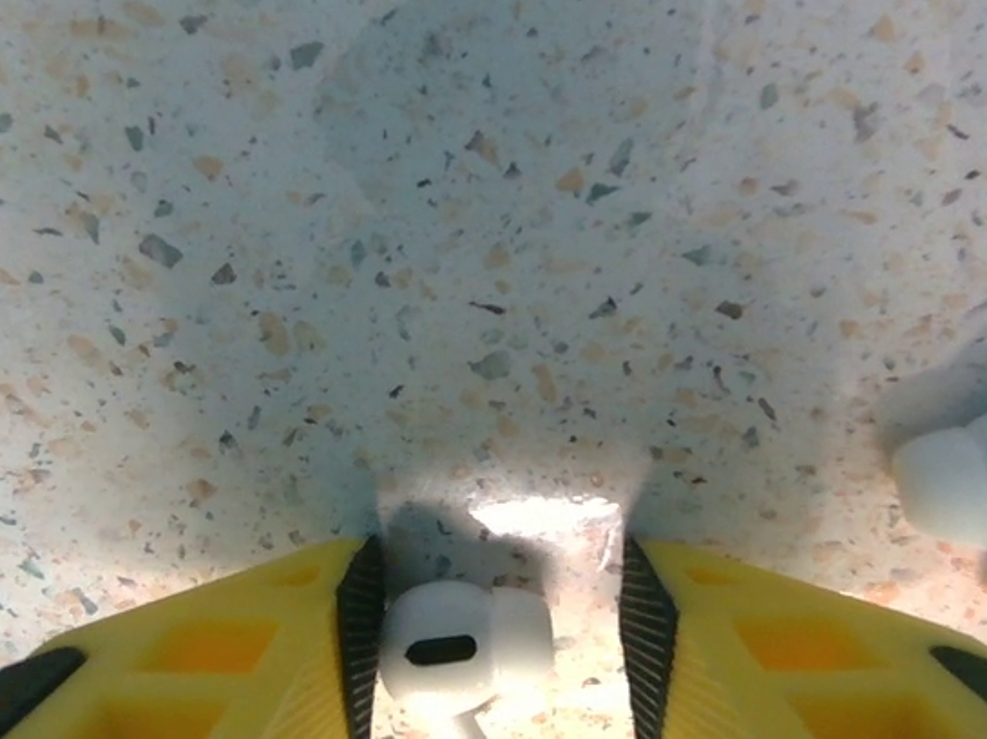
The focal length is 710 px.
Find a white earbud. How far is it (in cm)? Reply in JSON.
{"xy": [446, 643], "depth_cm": 8.3}
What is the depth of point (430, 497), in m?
0.090
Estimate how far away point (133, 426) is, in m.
0.089
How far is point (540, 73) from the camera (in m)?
0.071
